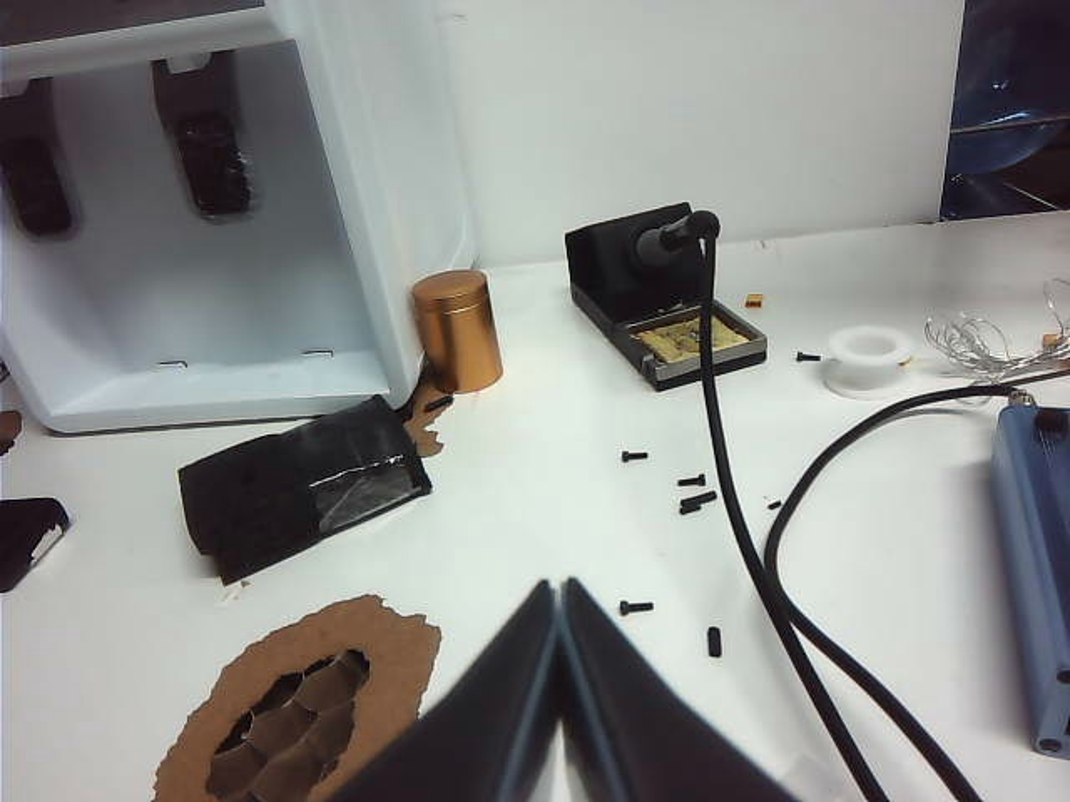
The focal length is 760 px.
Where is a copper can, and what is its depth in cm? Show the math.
Location: (455, 318)
Edges: (446, 271), (468, 391)
Apparent size = sqrt((468 - 446)^2 + (391 - 271)^2) = 122 px
Real size: about 7.5 cm
Depth = focal length * real size / apparent size = 760 * 7.5 / 122 = 46.7 cm
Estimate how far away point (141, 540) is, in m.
0.387
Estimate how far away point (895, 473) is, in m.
0.354
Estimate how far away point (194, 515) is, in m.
0.356
